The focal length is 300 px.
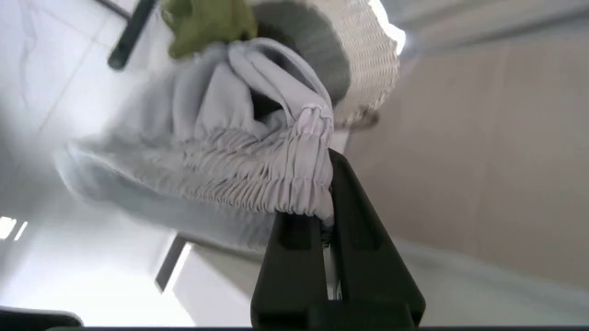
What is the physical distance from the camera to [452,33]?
124.3 cm

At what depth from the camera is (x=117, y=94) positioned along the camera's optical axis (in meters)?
0.794

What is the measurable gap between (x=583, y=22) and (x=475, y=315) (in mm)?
973

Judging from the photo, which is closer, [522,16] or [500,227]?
[500,227]

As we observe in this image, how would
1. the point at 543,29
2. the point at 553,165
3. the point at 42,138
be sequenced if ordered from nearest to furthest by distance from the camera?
the point at 42,138
the point at 553,165
the point at 543,29

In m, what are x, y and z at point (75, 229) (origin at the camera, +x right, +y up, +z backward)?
(-0.560, -0.161, -0.764)

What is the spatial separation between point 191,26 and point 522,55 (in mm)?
1070

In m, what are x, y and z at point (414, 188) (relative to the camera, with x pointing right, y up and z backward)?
(0.433, -0.074, -1.051)

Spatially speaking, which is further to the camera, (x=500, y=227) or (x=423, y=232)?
(x=423, y=232)

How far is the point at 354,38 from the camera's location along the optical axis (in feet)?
2.649

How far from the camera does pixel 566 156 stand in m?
0.811

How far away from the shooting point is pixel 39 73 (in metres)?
0.694

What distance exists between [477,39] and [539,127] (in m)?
0.489

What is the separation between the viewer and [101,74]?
2.523 ft

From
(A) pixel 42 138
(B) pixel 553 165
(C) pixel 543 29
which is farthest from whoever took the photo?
(C) pixel 543 29

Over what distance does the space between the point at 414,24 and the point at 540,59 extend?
569 mm

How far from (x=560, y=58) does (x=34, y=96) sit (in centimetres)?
145.7

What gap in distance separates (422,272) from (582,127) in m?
0.614

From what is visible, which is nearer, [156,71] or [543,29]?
[156,71]

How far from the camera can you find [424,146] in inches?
42.49

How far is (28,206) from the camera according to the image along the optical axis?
70.5 cm

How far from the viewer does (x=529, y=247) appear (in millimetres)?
796

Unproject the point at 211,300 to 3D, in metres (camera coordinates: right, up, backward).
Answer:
(-0.177, -0.292, -0.652)
